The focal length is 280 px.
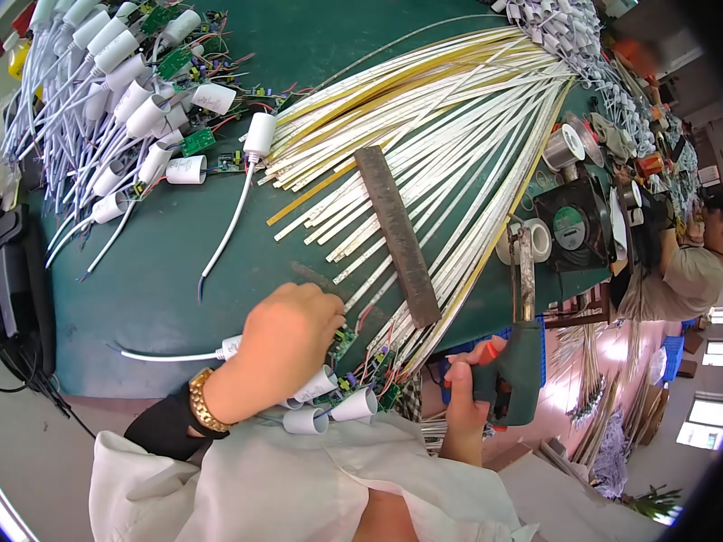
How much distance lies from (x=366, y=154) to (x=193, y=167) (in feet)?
0.625

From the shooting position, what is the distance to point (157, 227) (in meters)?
0.249

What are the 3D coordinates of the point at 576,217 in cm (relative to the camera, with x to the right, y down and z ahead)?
(29.7, -6.9, 29.0)

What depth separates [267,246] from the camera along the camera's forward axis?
0.911 ft

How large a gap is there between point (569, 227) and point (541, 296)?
0.132 metres

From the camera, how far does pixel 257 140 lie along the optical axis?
249 millimetres

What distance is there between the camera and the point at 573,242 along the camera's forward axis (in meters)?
0.305

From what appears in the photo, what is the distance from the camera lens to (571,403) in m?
1.406

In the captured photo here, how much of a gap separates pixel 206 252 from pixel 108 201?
0.142m

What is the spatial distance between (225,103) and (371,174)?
0.178 meters

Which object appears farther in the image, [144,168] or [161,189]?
[161,189]

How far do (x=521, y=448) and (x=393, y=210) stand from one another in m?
1.748

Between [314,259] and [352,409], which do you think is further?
[314,259]

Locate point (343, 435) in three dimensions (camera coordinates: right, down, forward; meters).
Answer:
(-0.017, 0.187, 0.275)

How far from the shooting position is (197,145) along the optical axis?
9.41 inches

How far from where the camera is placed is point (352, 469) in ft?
0.677

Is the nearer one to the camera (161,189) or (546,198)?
(161,189)

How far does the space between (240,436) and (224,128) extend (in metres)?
0.341

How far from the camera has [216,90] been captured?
211mm

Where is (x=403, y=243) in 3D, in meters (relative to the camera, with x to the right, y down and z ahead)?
(0.045, -0.029, 0.291)

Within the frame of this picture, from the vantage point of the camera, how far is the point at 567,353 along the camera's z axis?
137.5 cm
